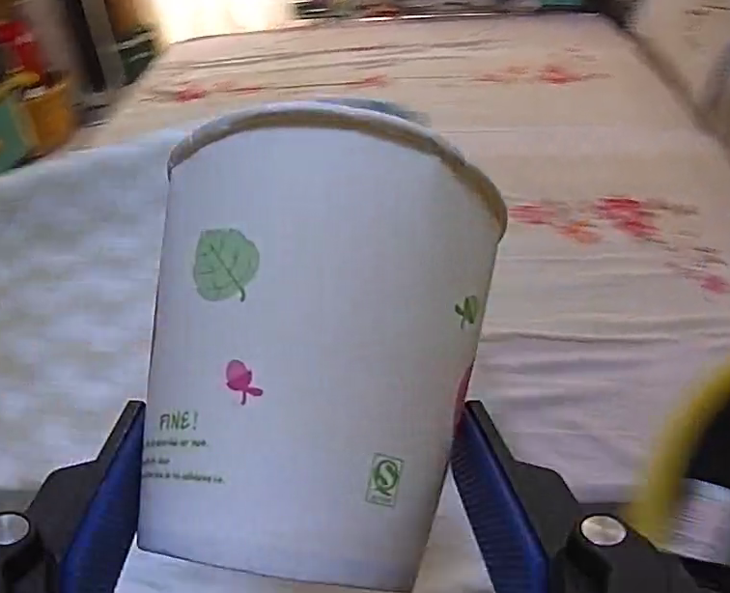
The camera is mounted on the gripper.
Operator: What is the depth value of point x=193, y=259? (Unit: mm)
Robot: roughly 96 millimetres
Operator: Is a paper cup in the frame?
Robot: yes
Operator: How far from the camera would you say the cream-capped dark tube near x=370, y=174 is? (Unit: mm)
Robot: cream-capped dark tube not found
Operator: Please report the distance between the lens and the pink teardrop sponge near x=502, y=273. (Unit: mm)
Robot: not in frame
